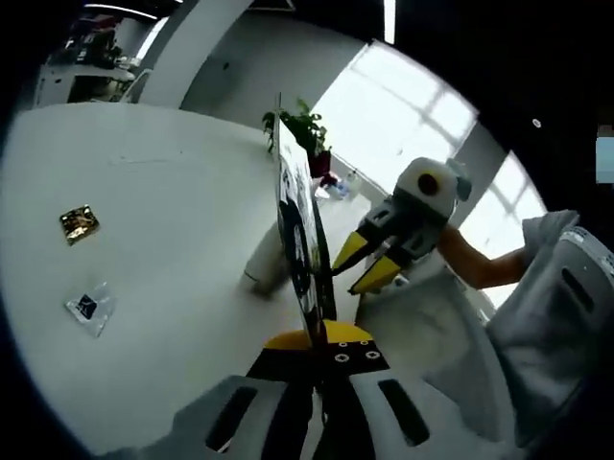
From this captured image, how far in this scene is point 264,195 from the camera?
0.571 meters

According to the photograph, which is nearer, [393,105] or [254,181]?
[254,181]

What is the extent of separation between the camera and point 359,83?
2.075m

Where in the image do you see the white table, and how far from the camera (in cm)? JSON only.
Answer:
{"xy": [163, 220], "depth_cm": 26.5}

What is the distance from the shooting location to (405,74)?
6.110 ft

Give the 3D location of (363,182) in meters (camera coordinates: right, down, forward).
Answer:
(0.633, -0.583, 2.395)

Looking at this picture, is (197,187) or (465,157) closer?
(197,187)

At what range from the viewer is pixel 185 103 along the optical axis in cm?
246.3

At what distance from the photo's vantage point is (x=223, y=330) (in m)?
0.203

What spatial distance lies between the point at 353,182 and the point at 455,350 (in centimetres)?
151.4

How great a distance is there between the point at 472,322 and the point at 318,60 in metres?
3.044

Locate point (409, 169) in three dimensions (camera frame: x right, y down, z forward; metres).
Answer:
(0.108, -0.067, 0.200)

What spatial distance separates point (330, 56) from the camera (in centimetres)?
198.8

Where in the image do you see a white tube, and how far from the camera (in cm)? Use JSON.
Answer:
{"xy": [267, 265], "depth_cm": 25.0}

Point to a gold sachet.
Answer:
[79, 221]

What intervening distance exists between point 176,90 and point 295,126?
240.0cm

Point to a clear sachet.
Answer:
(89,307)

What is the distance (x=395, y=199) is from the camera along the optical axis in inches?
9.00

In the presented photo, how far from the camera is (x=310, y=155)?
39.50 inches

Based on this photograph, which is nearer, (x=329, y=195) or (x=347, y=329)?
(x=347, y=329)

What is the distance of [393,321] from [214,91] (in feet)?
11.664

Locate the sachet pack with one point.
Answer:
(299, 251)
